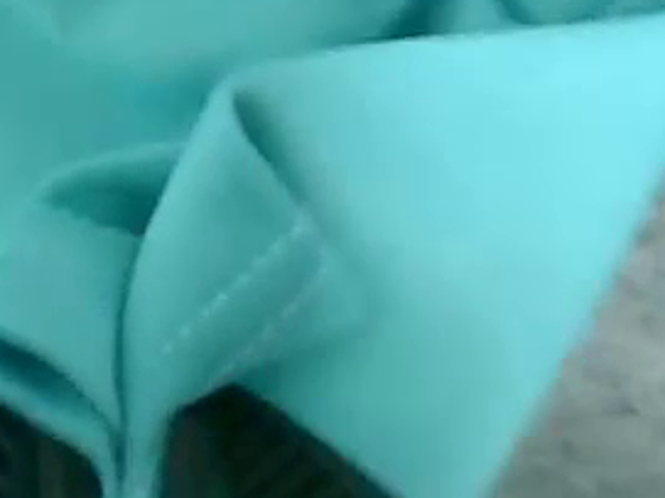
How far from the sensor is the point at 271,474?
0.367 feet

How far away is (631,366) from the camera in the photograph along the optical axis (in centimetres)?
13.9

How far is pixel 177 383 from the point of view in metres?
0.13

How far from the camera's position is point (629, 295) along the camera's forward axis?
0.13m

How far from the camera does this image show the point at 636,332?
13.7cm

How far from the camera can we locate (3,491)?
0.11 meters

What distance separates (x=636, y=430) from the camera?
143 millimetres

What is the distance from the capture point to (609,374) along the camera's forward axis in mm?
139

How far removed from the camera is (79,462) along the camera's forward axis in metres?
0.12
